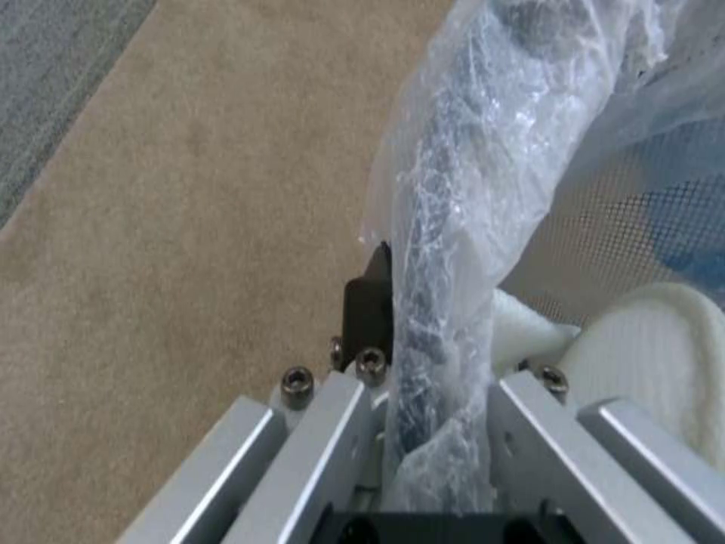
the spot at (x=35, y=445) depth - 355 mm
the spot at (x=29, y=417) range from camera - 362 mm
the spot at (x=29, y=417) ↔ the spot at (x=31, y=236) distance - 167 mm
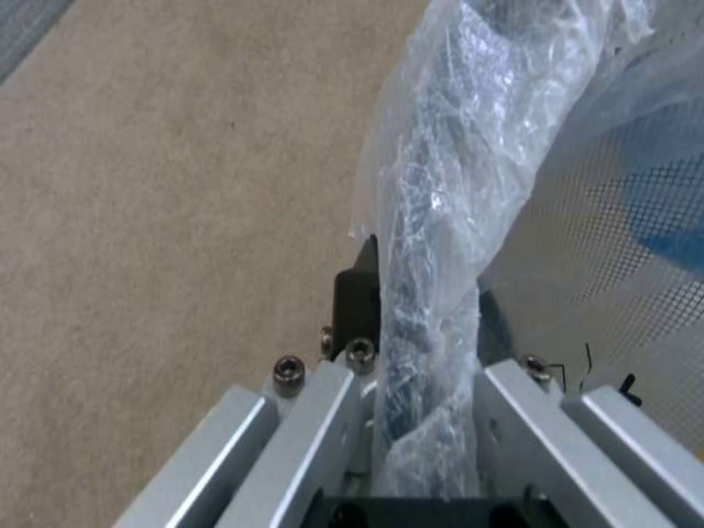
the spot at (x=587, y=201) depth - 217 mm
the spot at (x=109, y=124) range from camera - 498 mm
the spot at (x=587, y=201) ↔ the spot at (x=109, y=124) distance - 575 mm
